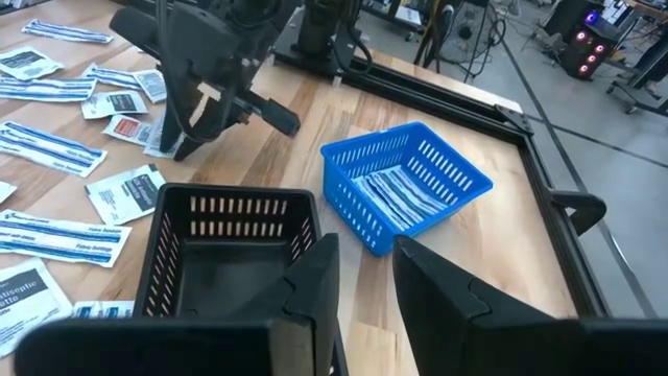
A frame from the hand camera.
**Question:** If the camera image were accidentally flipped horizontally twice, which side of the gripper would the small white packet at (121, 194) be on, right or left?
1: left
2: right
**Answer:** 1

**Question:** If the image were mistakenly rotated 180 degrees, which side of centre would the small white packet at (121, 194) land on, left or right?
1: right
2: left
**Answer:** 1

